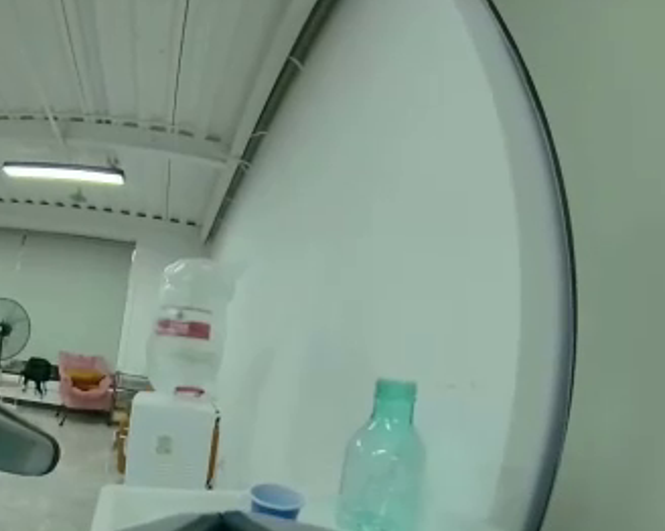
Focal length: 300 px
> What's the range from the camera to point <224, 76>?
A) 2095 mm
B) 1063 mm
A) 2095 mm
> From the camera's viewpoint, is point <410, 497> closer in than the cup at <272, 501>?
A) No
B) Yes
A) No
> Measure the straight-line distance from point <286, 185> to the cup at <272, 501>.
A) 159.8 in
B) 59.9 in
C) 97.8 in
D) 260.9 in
B) 59.9 in
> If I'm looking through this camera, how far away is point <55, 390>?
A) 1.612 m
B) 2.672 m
B) 2.672 m
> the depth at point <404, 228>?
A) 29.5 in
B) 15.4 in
A) 29.5 in
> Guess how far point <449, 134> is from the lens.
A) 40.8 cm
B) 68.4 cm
B) 68.4 cm
